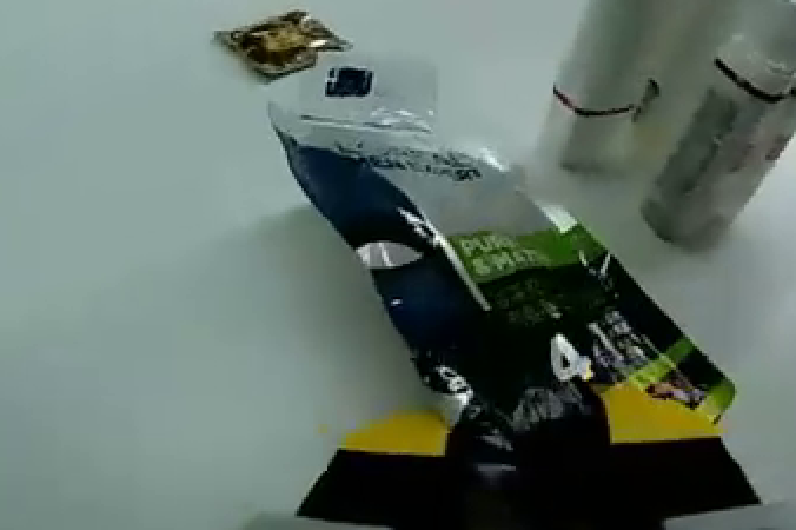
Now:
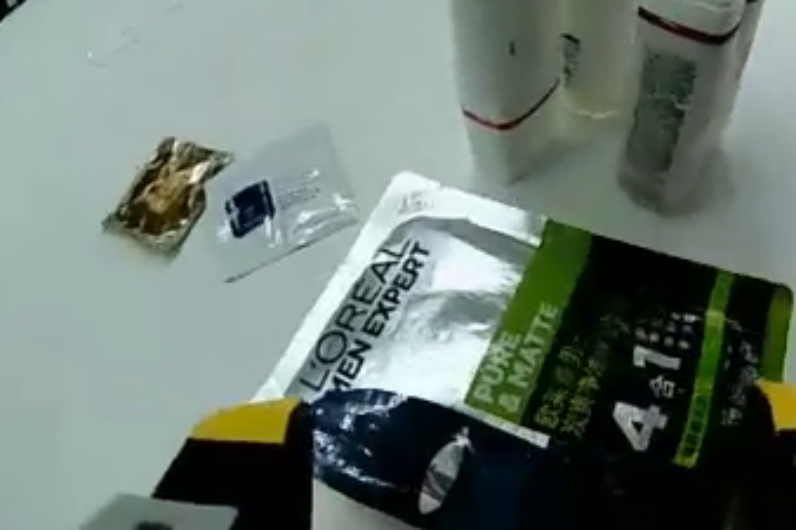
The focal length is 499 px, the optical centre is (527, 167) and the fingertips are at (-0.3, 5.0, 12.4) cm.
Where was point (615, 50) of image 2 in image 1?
[683, 100]
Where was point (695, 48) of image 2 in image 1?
[747, 98]
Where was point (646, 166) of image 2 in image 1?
[671, 188]
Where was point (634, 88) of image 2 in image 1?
[686, 126]
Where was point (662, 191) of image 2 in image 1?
[676, 215]
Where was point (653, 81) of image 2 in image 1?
[704, 115]
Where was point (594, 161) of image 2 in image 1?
[628, 192]
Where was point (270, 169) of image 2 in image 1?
[379, 68]
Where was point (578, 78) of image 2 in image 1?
[644, 119]
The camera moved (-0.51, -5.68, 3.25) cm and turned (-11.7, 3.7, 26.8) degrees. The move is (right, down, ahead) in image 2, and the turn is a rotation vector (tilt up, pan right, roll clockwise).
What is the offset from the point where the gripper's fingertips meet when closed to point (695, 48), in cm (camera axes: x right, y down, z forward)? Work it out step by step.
In image 1: (747, 98)
Lens distortion: large, but it has little effect on this depth
Corrected for the turn = (747, 98) rotated by (11.7, -3.7, -26.8) degrees = (644, -95)
Shift in y = -95 - 48 = -143 px
Pixels from centre = -95 - 167 = -262 px
Depth = (focal length · move down - pixels from centre · move ahead) / shift = (499 · (-5.68) - (-262) · 3.25) / (-143) = (-2834.32 - (-851.5)) / (-143) = -1982.82 / (-143) = 13.9 cm
Right of the camera ≈ 5.0 cm
Down from the camera ≈ -3.5 cm
Offset = (right, down, depth) - fingertips = (5.0, -3.5, 13.9) - (-0.3, 5.0, 12.4) = (5.3, -8.5, 1.5) cm
Between the fingers? no
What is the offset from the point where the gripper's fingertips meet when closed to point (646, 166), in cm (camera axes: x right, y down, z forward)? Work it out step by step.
In image 1: (671, 188)
Lens distortion: small
Corrected for the turn = (671, 188) rotated by (11.7, -3.7, -26.8) degrees = (611, 29)
Shift in y = 29 - 166 = -137 px
Pixels from centre = 29 - 167 = -138 px
Depth = (focal length · move down - pixels from centre · move ahead) / shift = (499 · (-5.68) - (-138) · 3.25) / (-137) = (-2834.32 - (-448.5)) / (-137) = -2385.82 / (-137) = 17.4 cm
Right of the camera = (x - centre x) · depth / focal length = (646 - 527) · 17.4 / 499 = 4.1 cm
Down from the camera = (y - centre y) · depth / focal length = (166 - 167) · 17.4 / 499 = 0.0 cm
Offset = (right, down, depth) - fingertips = (4.1, 0.0, 17.4) - (-0.3, 5.0, 12.4) = (4.4, -5.0, 5.0) cm
Between the fingers? no
